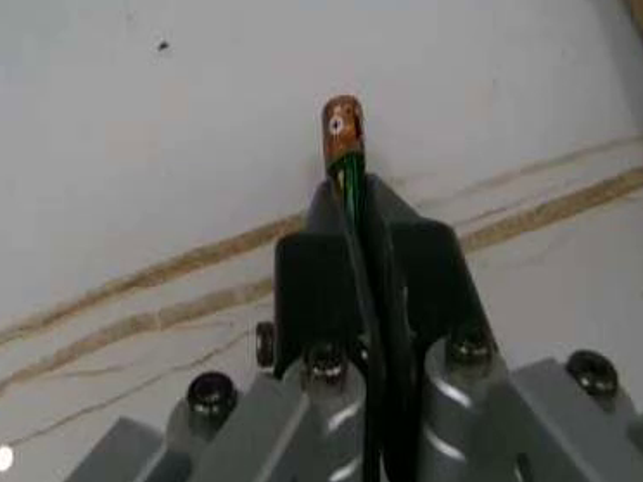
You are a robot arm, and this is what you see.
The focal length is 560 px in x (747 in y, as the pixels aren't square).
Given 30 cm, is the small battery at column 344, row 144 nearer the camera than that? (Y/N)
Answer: Y
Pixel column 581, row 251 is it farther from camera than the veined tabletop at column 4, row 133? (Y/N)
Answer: N
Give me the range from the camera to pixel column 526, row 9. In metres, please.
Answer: 0.161 m, roughly.
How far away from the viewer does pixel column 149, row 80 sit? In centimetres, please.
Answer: That's 16.6 cm.
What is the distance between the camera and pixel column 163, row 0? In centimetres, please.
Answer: It's roughly 18.3 cm from the lens.
